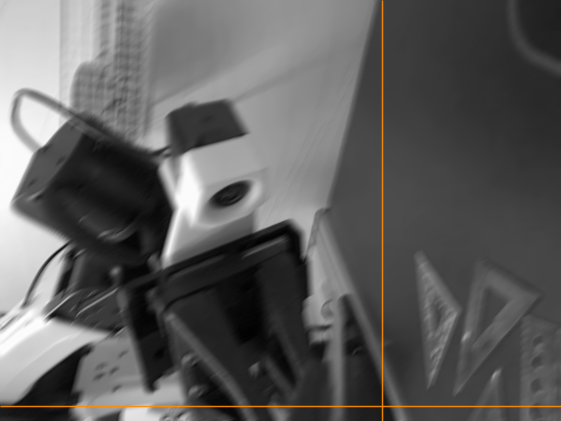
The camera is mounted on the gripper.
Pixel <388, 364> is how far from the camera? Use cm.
Around 48.8 cm.

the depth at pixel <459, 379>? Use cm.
Around 36.7 cm.

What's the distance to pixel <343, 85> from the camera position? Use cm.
Around 66.8 cm.

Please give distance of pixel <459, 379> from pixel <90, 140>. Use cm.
Around 33.8 cm.

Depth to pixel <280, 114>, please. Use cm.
Around 68.6 cm.

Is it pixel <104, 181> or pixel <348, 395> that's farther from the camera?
Pixel <104, 181>.

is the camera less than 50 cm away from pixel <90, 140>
Yes.

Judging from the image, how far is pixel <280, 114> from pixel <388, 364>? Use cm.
Around 39.1 cm.

